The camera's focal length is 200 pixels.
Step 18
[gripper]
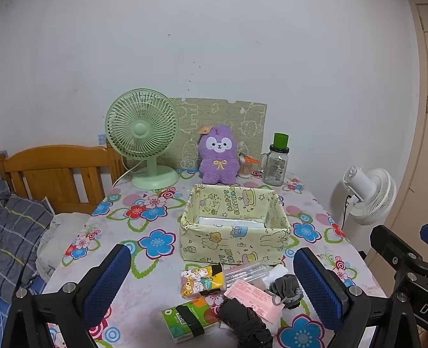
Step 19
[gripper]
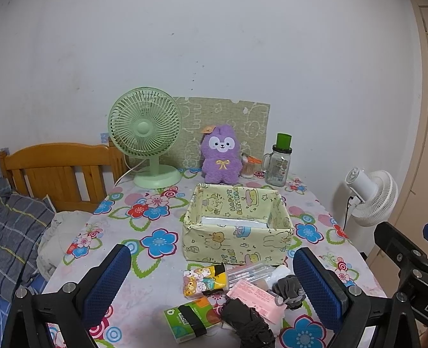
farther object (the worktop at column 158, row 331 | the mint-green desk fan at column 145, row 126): mint-green desk fan
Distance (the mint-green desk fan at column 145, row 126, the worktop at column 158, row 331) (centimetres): 47
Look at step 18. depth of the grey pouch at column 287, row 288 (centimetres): 26
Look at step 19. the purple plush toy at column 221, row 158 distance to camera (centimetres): 66
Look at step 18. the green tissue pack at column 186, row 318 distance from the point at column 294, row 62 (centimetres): 86
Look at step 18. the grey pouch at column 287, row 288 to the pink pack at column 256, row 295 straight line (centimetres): 5
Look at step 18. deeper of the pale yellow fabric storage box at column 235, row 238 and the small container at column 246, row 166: small container
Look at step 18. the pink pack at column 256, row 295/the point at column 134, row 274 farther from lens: point at column 134, row 274
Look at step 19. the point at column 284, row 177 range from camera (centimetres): 68
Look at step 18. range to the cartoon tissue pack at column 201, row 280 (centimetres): 28
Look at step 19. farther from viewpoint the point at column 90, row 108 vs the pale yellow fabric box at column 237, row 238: point at column 90, row 108
